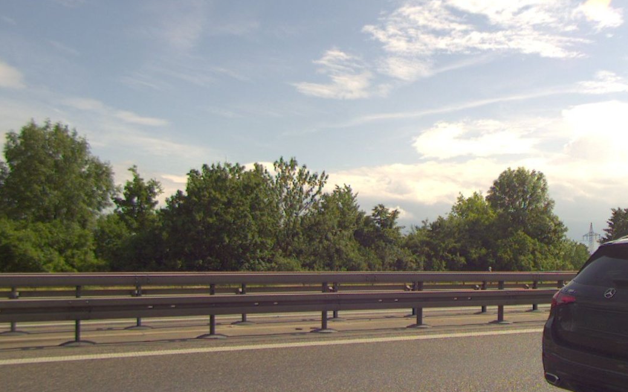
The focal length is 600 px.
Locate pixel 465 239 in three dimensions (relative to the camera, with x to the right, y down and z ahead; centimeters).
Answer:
(1097, 300, 4211)

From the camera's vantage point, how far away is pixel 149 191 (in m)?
48.3

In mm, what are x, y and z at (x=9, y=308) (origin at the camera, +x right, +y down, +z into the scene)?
(-4170, 1522, 8755)

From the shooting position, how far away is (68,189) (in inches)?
1404

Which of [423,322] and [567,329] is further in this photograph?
[423,322]

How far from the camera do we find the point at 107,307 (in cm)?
926

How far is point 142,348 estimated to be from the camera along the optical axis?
8245 millimetres

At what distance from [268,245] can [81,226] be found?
34.7ft

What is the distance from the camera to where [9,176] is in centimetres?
3658

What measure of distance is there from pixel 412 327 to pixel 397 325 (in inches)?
20.2

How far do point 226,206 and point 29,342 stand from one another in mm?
24118

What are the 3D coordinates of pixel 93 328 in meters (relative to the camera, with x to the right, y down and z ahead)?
(-3.76, 2.22, 10.67)

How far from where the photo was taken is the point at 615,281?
393 centimetres

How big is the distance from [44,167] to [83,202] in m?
3.15

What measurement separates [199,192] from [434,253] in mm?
17506

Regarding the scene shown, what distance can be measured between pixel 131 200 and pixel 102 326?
126ft

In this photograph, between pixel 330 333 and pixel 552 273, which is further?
pixel 330 333

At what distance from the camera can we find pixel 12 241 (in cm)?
3190

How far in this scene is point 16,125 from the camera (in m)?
36.2

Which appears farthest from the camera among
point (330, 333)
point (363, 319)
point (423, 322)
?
point (363, 319)

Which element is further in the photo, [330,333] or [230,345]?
[330,333]

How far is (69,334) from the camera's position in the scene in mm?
9284

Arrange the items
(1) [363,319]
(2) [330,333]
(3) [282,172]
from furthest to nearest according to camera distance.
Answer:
1. (3) [282,172]
2. (1) [363,319]
3. (2) [330,333]
